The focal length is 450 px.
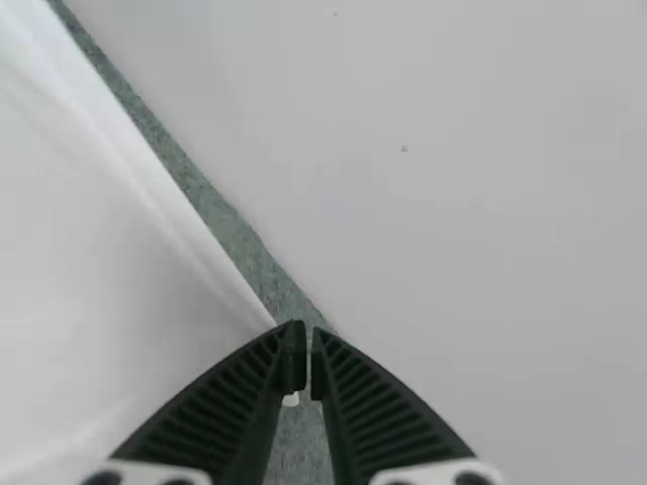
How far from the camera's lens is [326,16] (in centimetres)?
21.5

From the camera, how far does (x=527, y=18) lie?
7.46 inches

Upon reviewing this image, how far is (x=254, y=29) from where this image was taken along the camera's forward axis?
230mm
